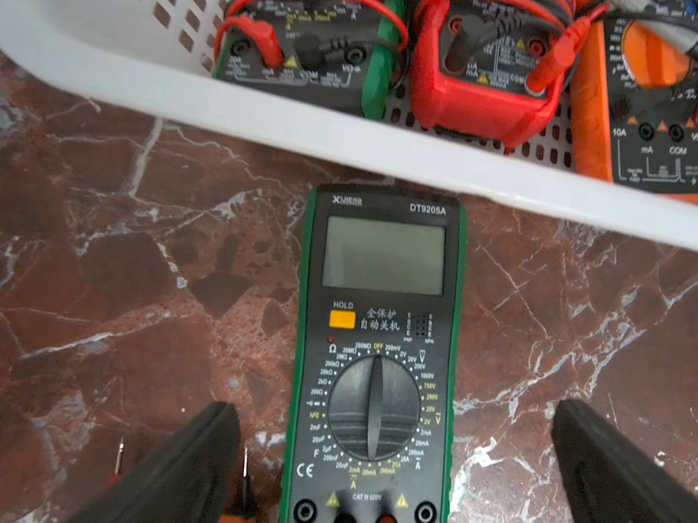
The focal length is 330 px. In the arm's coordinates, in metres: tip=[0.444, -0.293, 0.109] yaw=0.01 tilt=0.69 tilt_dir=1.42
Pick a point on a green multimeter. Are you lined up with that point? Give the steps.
Green multimeter: pixel (377, 346)
Going straight down, the gripper lands at: (377, 373)
Offset right in the picture: about 0.000 m
Offset up in the picture: about 0.011 m
Picture right, in the arm's axes = (cos(yaw), sin(yaw)) = (cos(0.01), sin(0.01)) = (1.000, 0.010)
Picture up, in the arm's axes = (-sin(yaw), cos(yaw)) = (-0.010, 1.000)
Move = offset right * picture right + offset up * picture up = 0.000 * (1.000, 0.010) + 0.011 * (-0.010, 1.000) = (0.000, 0.011) m
Goal = tip + move = (0.444, -0.293) + (0.000, 0.011) = (0.444, -0.282) m
Distance to move = sqrt(0.000^2 + 0.011^2) = 0.011 m
Lined up (within 0.02 m)? 0.011 < 0.02, so yes
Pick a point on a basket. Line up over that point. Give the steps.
Basket: pixel (283, 119)
Going straight down, the gripper lands at: (377, 373)
Offset right in the picture: about -0.034 m
Offset up in the picture: about 0.077 m
Picture right, in the arm's axes = (cos(yaw), sin(yaw)) = (cos(0.01), sin(0.01)) = (1.000, 0.010)
Picture up, in the arm's axes = (-sin(yaw), cos(yaw)) = (-0.010, 1.000)
Move = offset right * picture right + offset up * picture up = -0.034 * (1.000, 0.010) + 0.077 * (-0.010, 1.000) = (-0.035, 0.077) m
Goal = tip + move = (0.444, -0.293) + (-0.035, 0.077) = (0.409, -0.216) m
Distance to move = sqrt((-0.035)^2 + 0.077^2) = 0.085 m
Lined up before moving (within 0.02 m)? 0.085 >= 0.02, so no
